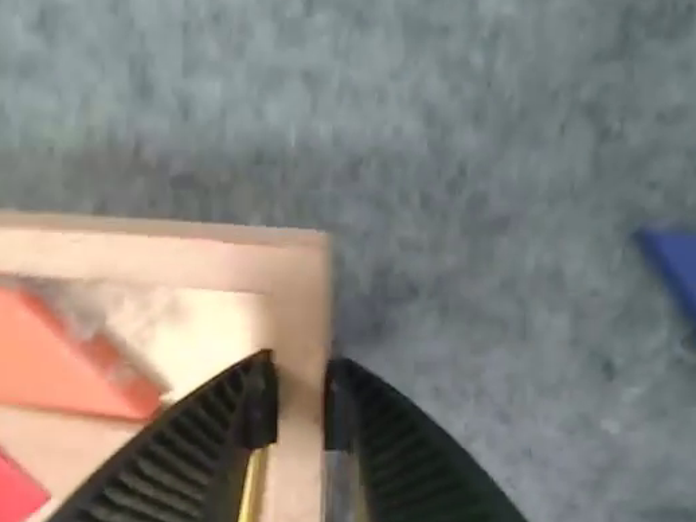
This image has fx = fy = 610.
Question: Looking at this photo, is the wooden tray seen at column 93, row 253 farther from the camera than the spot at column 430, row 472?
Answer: Yep

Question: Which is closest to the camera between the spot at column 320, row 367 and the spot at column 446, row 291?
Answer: The spot at column 320, row 367

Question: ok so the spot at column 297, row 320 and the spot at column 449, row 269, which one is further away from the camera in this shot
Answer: The spot at column 449, row 269

